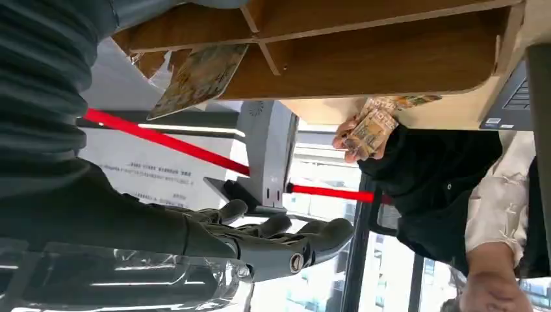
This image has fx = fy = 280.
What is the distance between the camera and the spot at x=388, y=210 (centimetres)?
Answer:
Estimated at 112.6 cm.
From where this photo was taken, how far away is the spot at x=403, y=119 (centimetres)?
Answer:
Looks like 56.5 cm.
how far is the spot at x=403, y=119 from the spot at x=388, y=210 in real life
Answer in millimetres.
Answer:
Estimated: 662 mm.
